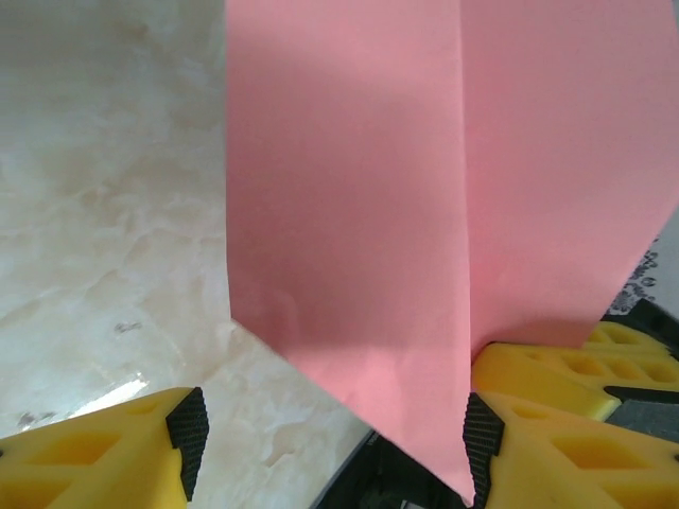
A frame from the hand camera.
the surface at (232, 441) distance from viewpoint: 28 cm
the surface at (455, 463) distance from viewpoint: 13 cm
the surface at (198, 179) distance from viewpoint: 25 cm
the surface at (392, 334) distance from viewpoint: 11 cm
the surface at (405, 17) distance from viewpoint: 9 cm
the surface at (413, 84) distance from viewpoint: 9 cm
